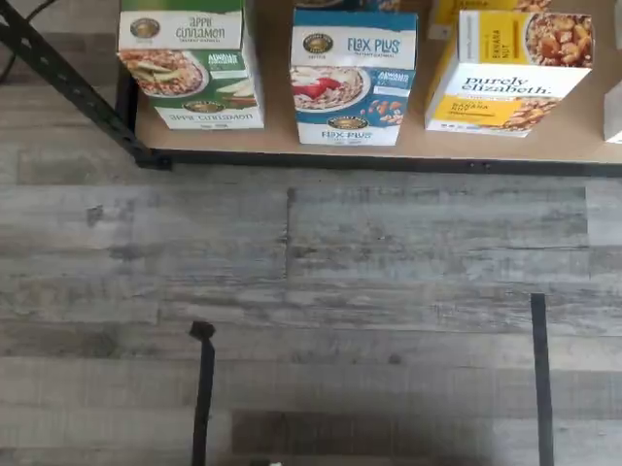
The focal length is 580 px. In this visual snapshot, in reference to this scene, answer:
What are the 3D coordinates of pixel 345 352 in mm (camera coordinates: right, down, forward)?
(36, 151, 808)

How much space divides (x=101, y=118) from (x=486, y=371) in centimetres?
58.2

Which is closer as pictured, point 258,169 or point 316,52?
point 316,52

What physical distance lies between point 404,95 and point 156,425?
0.55 m

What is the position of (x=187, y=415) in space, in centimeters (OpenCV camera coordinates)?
(-18.1, 23.5, 80.7)

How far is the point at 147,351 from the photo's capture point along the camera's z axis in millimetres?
821

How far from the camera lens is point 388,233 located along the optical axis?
82.9 centimetres

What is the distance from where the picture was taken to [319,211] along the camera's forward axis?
0.84 m

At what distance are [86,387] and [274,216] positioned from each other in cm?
35.1

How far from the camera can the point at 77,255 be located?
84.3cm

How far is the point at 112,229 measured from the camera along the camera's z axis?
0.85m

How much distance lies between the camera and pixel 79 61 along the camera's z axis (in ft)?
2.88

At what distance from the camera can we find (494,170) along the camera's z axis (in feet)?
2.65

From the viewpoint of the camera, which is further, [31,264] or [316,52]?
[31,264]

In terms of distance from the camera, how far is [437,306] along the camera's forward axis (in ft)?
2.66

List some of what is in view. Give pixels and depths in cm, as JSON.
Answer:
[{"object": "green-trimmed box", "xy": [190, 68], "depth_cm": 60.6}, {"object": "tan board", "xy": [544, 146], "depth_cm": 76.7}]

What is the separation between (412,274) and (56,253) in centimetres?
50.8
